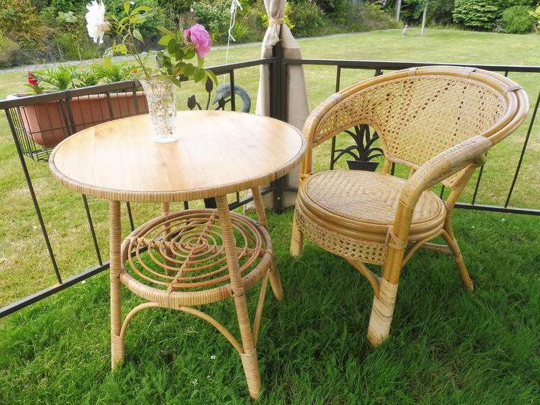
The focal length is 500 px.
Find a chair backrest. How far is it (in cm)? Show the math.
Location: (423, 111)
Endpoints: (306, 123), (526, 100)
Size in the image = √((526 - 306)² + (123 - 100)²) = 221 px
Actual size ≈ 65.7 cm
Depth = focal length · actual size / size in the image = 500 · 65.7 / 221 = 148.6 cm
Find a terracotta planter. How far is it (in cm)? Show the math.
Location: (82, 112)
Endpoints: (24, 127), (146, 100)
Size in the image = √((146 - 24)² + (127 - 100)²) = 125 px
Actual size ≈ 44.7 cm
Depth = focal length · actual size / size in the image = 500 · 44.7 / 125 = 178.8 cm
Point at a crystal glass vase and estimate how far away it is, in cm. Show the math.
Location: (161, 108)
Endpoints: (155, 77), (168, 142)
Size in the image = √((168 - 155)² + (142 - 77)²) = 66 px
Actual size ≈ 15.3 cm
Depth = focal length · actual size / size in the image = 500 · 15.3 / 66 = 115.9 cm
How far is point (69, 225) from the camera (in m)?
2.01
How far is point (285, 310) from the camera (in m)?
1.42
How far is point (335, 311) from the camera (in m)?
1.42
